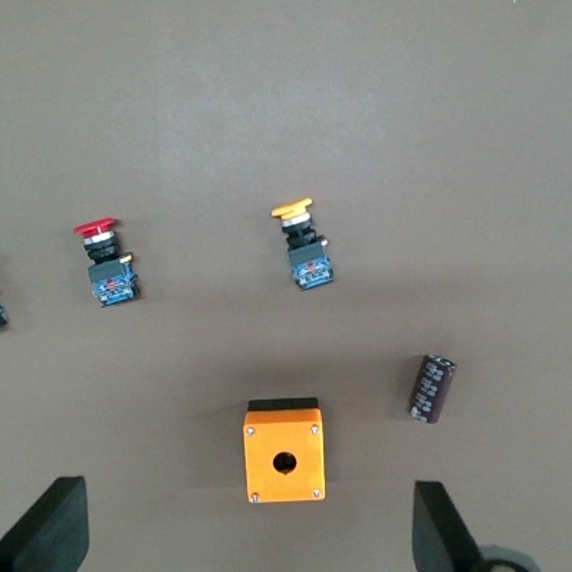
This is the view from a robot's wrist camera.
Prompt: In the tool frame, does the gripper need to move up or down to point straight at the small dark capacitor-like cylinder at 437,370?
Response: Down.

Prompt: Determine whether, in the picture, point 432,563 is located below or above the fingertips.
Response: Below.

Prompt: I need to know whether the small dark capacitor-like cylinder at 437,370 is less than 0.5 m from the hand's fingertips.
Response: Yep.

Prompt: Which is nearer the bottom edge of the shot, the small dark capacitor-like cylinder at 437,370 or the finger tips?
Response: The finger tips.

